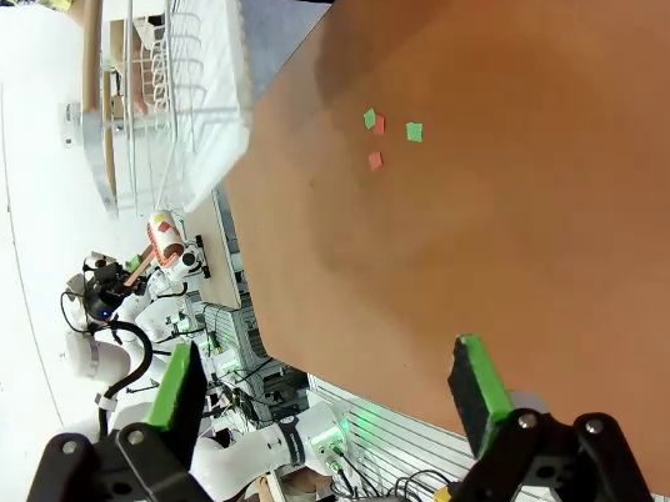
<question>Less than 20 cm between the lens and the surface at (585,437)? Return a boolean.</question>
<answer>true</answer>
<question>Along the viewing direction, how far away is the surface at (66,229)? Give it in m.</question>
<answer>about 4.441 m</answer>
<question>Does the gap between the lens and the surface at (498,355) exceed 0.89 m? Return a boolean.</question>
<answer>false</answer>
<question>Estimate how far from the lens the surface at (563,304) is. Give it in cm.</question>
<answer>about 36.0 cm</answer>
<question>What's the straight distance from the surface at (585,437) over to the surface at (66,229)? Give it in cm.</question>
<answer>about 531.8 cm</answer>
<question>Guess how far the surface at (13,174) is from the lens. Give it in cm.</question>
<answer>about 415.0 cm</answer>
